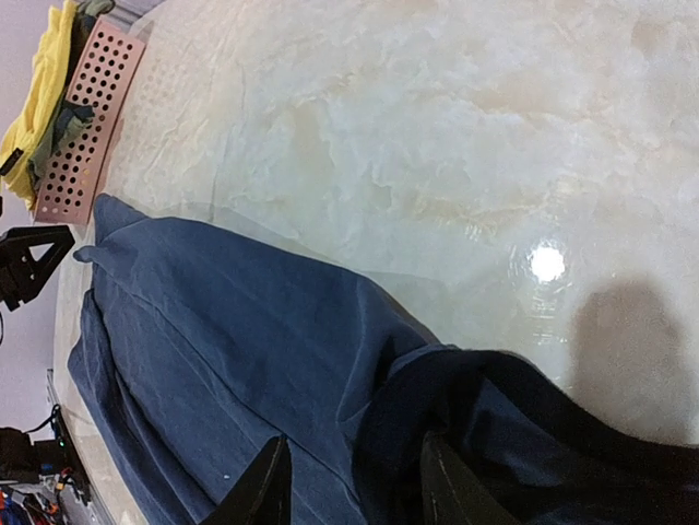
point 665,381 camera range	3.5 inches
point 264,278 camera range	7.6 inches
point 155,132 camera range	12.6 inches
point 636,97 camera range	4.0 inches
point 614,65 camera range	4.2 inches
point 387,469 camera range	4.3 inches
